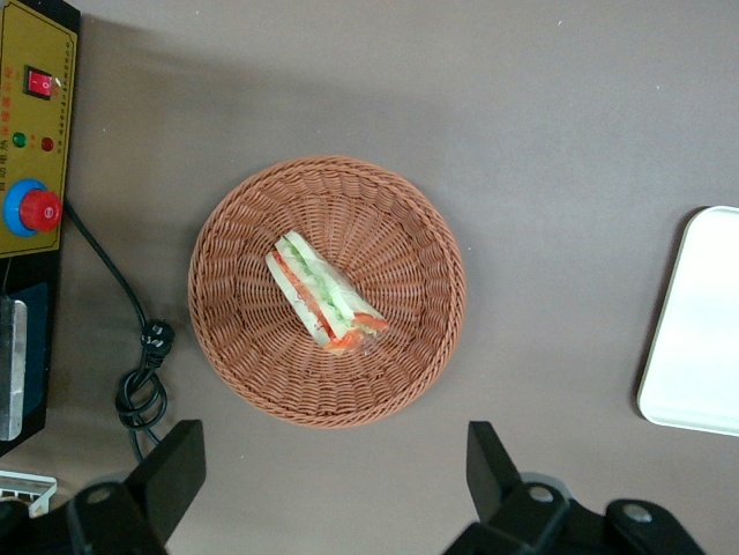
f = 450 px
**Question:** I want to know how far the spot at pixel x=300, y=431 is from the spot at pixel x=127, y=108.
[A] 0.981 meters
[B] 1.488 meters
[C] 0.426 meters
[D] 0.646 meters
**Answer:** [C]

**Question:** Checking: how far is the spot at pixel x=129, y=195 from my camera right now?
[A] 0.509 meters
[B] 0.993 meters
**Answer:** [A]

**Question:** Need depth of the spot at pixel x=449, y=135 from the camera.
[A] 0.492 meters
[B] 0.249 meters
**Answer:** [A]

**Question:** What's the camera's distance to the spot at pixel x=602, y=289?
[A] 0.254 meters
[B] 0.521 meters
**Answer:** [B]

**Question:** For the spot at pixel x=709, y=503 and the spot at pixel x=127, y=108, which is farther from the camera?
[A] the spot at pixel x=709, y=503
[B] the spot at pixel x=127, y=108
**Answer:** [A]

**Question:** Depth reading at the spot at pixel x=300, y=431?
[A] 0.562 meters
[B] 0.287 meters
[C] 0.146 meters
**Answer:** [A]

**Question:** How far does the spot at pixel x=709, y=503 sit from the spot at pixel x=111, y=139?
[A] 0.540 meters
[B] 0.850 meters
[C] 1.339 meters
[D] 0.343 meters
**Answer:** [B]

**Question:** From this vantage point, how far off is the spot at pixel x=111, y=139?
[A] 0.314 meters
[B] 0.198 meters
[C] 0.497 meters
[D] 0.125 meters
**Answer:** [C]

